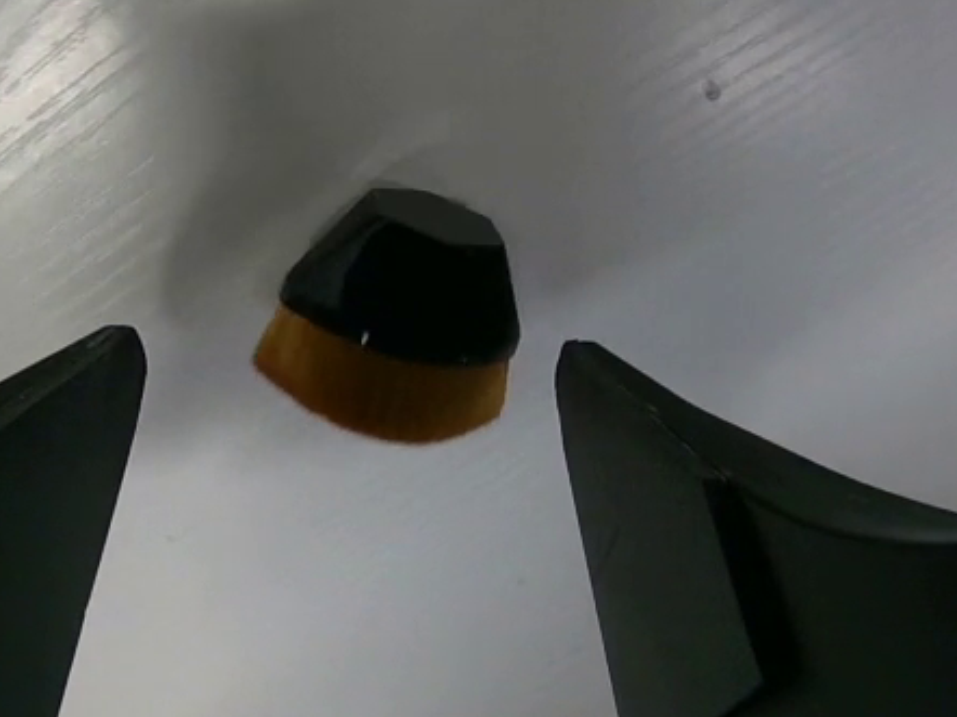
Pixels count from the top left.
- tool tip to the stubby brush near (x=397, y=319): 1.5 centimeters
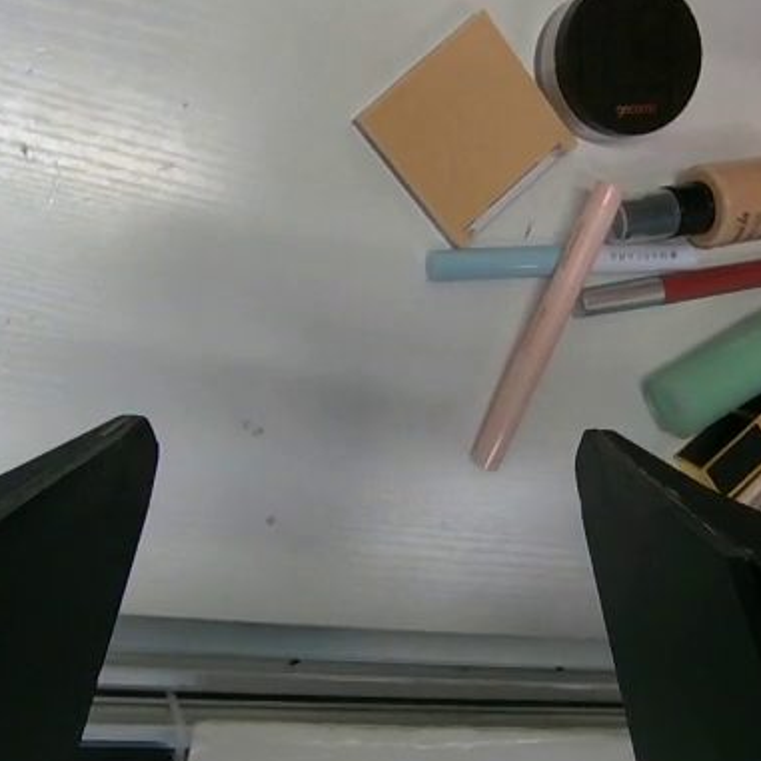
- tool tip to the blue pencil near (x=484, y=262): 18.7 centimeters
